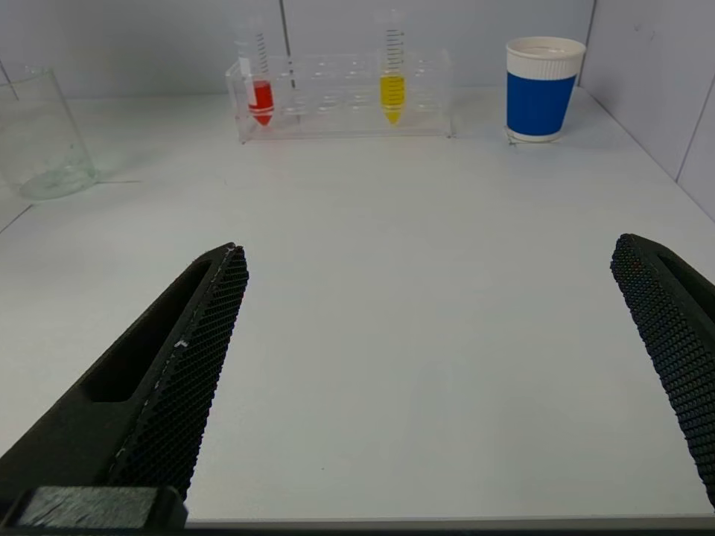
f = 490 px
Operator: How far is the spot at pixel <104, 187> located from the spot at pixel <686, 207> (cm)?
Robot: About 53.4 centimetres.
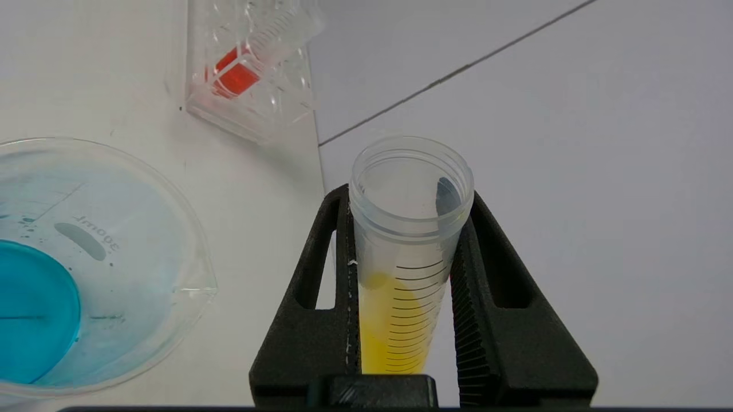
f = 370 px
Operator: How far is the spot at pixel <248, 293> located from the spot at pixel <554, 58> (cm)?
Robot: About 32.4 centimetres.
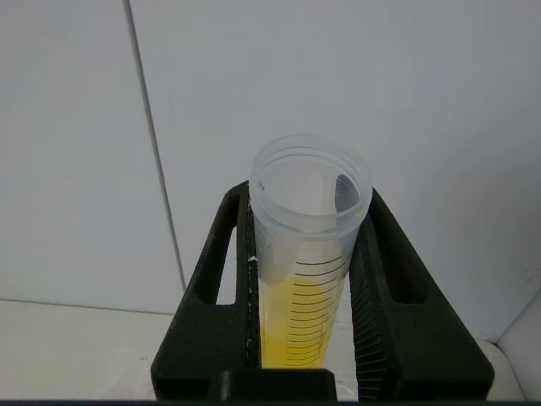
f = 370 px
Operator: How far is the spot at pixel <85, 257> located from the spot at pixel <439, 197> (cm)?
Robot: About 38.0 centimetres.
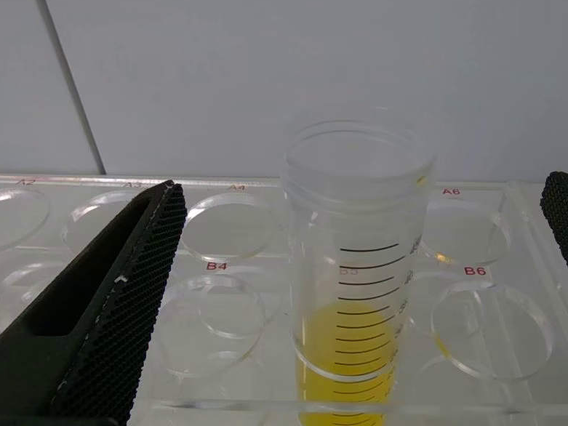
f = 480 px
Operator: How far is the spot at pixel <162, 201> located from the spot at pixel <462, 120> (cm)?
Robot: About 19.3 centimetres.
